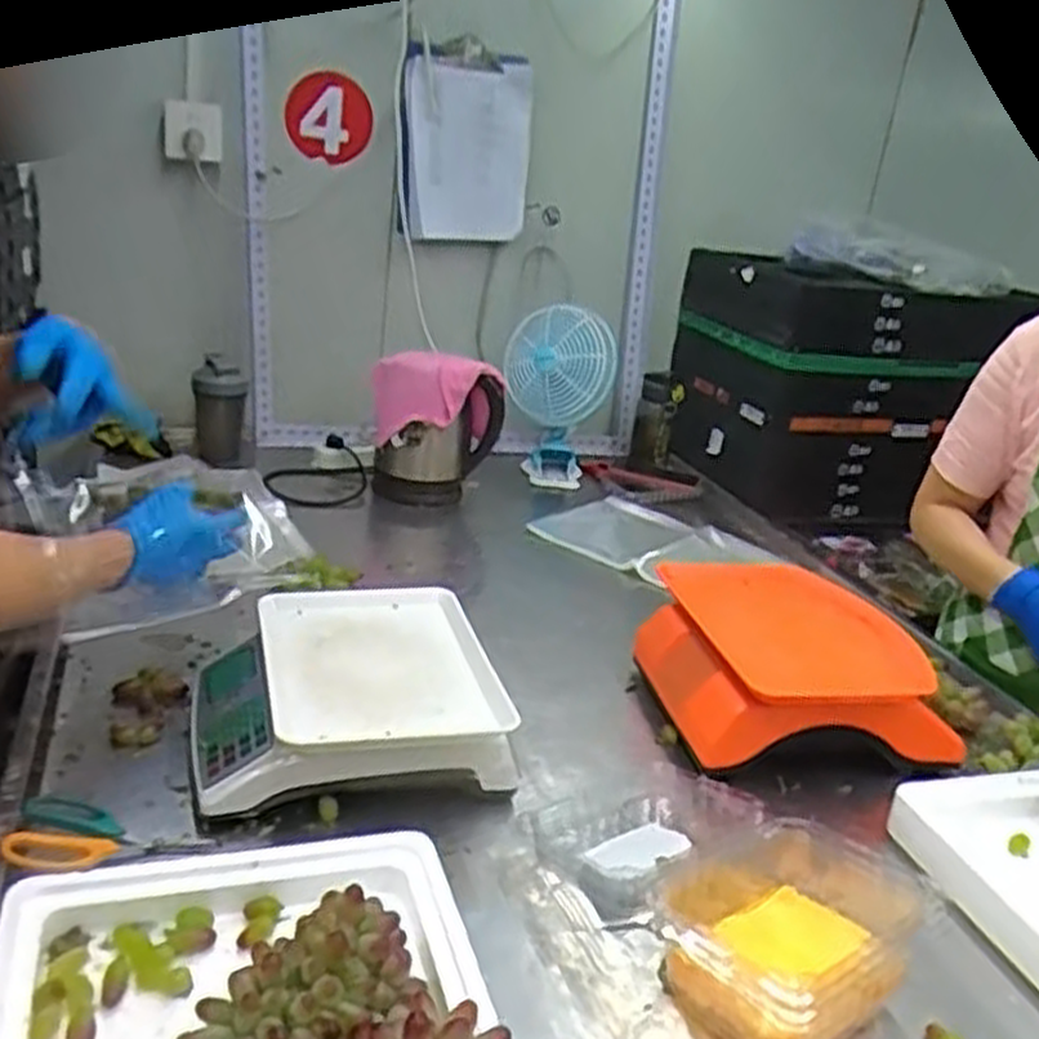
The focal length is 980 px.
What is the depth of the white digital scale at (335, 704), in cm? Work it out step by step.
Opposite edges: (190, 743), (519, 712)
Actual size ≈ 32.4 cm
Apparent size = sqrt((519 - 190)^2 + (743 - 712)^2) = 330 px
Distance = focal length * actual size / apparent size = 980 * 32.4 / 330 = 96.2 cm
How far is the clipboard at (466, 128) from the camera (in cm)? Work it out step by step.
Opposite edges: (467, 37), (463, 243)
Actual size ≈ 32.8 cm
Apparent size = sqrt((467 - 463)^2 + (243 - 37)^2) = 206 px
Distance = focal length * actual size / apparent size = 980 * 32.8 / 206 = 156.0 cm
